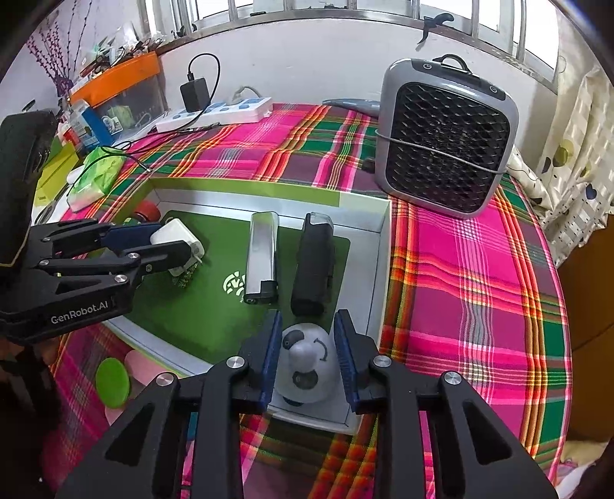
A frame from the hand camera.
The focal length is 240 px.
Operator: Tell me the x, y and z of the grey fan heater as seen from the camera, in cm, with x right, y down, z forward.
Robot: (10.5, -8.9, 13.7)
